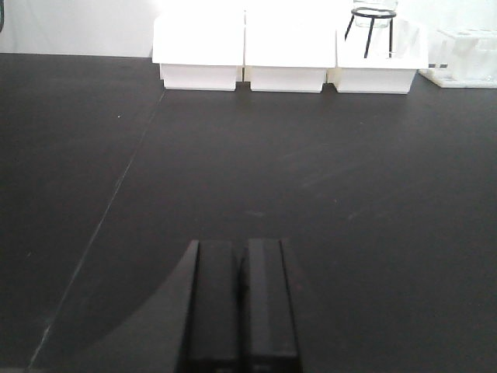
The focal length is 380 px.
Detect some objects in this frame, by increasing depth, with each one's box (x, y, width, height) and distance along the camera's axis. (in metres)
black metal ring stand: [345, 7, 52, 51]; 0.668 m
white plastic bin: [328, 17, 100, 77]; 0.670 m

